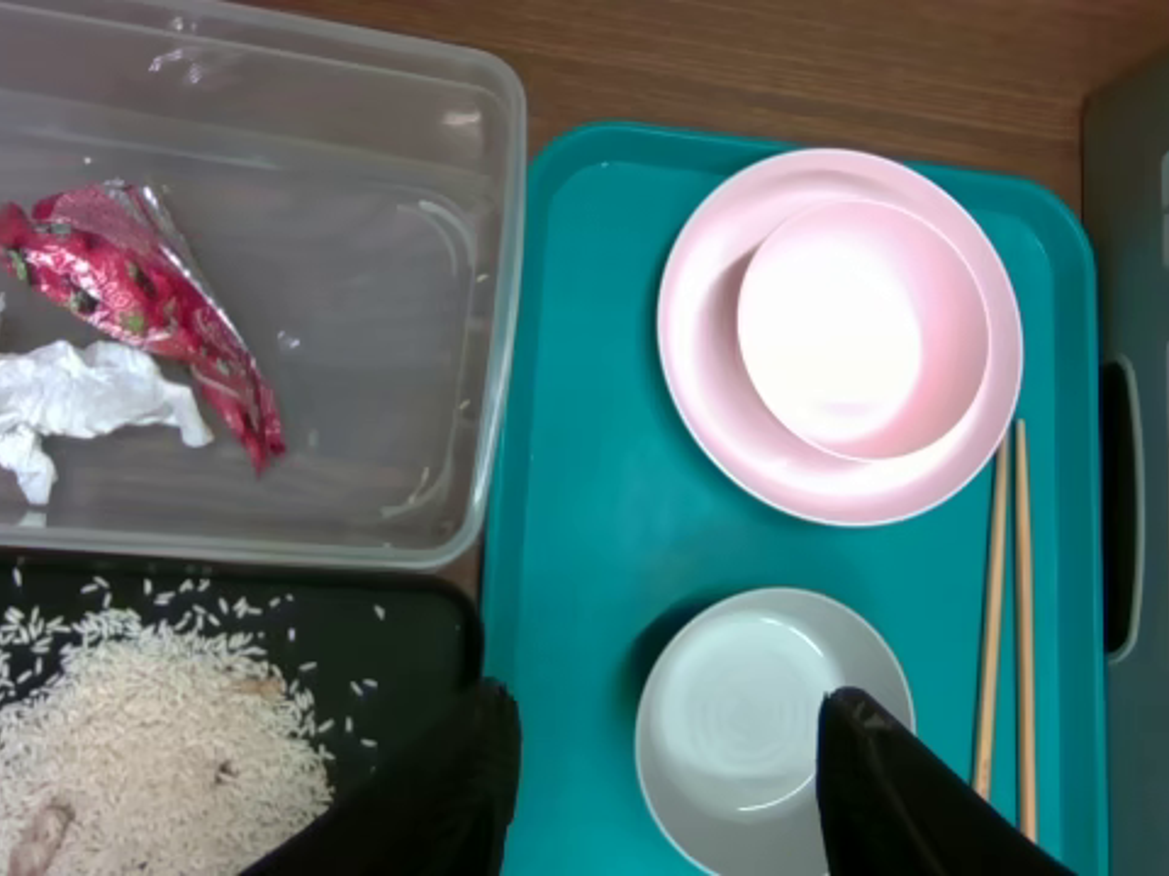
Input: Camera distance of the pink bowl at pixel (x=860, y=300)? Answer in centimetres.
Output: 39.7 cm.
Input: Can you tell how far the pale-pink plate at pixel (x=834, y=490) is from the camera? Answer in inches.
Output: 14.9 in.
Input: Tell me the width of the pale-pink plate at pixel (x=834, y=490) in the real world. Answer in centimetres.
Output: 18.5 cm.
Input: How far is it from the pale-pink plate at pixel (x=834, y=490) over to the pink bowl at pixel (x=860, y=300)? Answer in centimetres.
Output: 9.7 cm.
